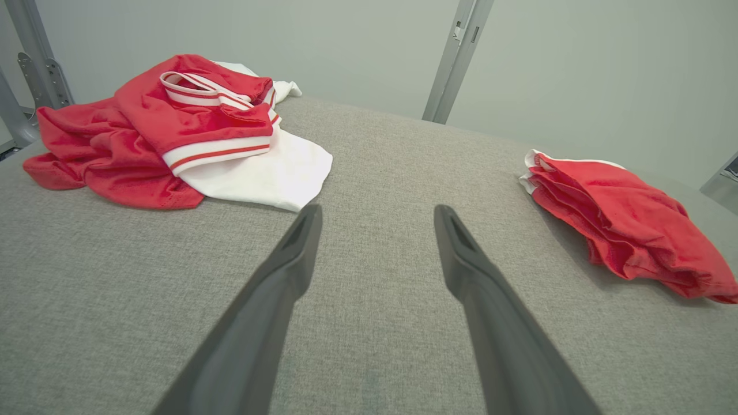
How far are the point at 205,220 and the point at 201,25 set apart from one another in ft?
2.206

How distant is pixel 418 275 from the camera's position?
209 millimetres

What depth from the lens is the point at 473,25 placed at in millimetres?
652

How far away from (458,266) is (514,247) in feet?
0.658

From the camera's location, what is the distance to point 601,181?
11.04 inches

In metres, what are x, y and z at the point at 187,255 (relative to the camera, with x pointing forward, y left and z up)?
(0.185, 0.121, -0.038)

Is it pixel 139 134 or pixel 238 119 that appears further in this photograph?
pixel 238 119

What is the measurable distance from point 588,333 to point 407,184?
7.43 inches

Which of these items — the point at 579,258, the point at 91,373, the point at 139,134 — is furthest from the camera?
the point at 579,258

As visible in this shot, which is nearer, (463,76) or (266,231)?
(266,231)

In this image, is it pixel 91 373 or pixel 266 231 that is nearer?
pixel 91 373

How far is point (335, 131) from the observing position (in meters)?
0.354

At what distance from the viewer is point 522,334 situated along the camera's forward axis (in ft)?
0.194

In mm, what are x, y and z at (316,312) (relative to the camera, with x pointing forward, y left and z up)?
(175, 33, -72)

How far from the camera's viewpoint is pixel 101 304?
0.154 meters

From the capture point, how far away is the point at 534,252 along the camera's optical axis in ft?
0.818

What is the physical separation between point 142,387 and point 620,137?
44.69 inches

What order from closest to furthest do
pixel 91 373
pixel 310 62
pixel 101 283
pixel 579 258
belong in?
1. pixel 91 373
2. pixel 101 283
3. pixel 579 258
4. pixel 310 62

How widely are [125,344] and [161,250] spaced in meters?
0.060

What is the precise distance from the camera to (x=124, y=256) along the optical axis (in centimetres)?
17.6

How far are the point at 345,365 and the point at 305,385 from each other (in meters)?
0.024

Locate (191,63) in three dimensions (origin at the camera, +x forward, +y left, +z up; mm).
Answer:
(314, 202, 154)

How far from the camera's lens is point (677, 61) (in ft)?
2.224
